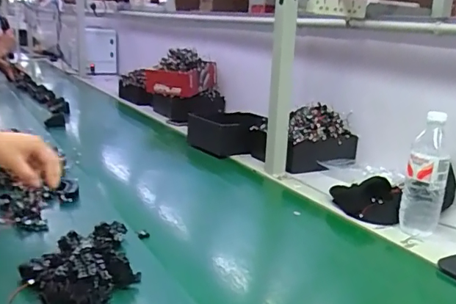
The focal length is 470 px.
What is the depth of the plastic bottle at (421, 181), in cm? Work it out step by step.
Edge pixels: (438, 111), (415, 236)
Real span ≈ 23.0 cm
Apparent span = sqrt((438 - 415)^2 + (236 - 111)^2) = 127 px
Depth = focal length * real span / apparent span = 470 * 23.0 / 127 = 85.1 cm
